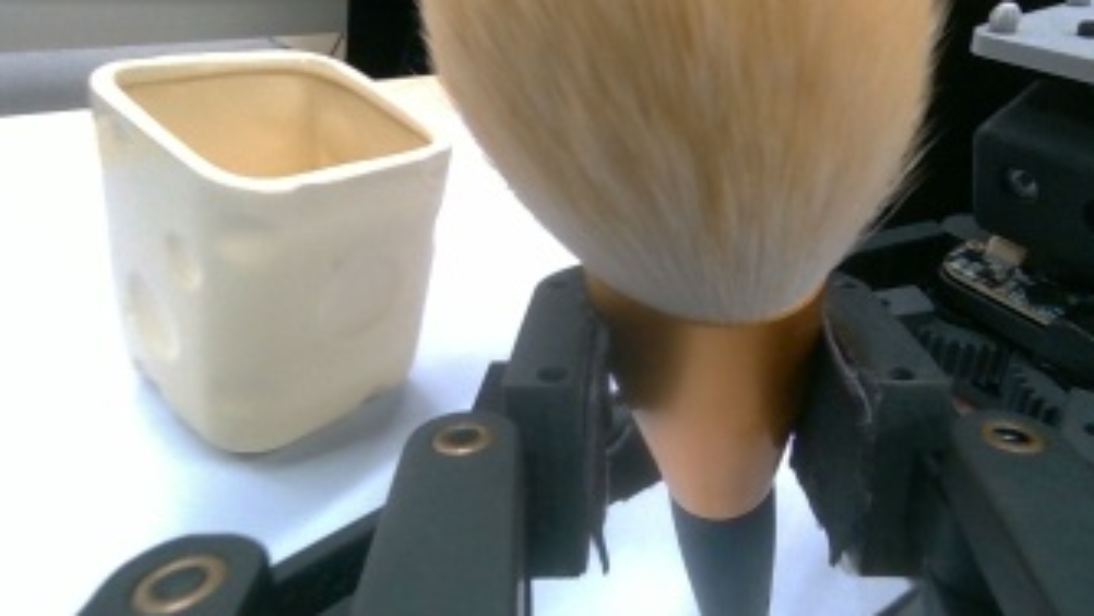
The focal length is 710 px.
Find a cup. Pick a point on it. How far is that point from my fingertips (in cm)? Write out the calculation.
Where the fingertips would meet: at (690, 326), depth: about 11.4 cm
Cup: at (250, 217), depth: about 18.3 cm
Ahead = object depth - fingertip depth = 18.3 - 11.4 = 6.9 cm
Right of the fingertips: about -10.8 cm
Down from the fingertips: about -2.3 cm
Total distance = sqrt(ahead^2 + right^2 + down^2) = sqrt(6.9^2 + (-10.8)^2 + (-2.3)^2) = 13.0 cm
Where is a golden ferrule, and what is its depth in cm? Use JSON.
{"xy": [709, 378], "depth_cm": 8.6}
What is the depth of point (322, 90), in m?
0.26
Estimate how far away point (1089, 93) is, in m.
0.15
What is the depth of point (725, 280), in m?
0.07
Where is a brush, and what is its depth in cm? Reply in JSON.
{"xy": [682, 27], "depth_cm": 5.7}
